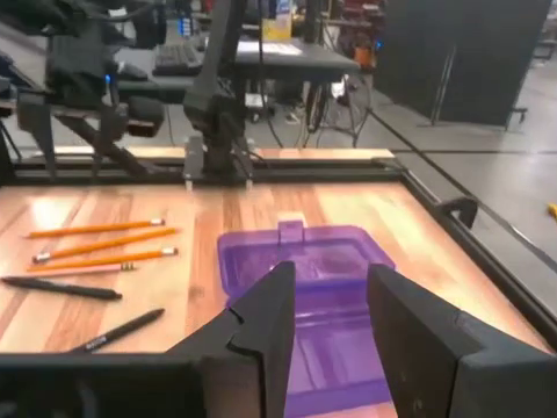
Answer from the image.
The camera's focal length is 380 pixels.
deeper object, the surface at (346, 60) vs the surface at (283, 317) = surface at (346, 60)
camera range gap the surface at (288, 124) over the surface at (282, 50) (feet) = 8.0
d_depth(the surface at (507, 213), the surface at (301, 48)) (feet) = 4.0
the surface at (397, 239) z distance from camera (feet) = 1.9
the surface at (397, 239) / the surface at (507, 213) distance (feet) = 7.9
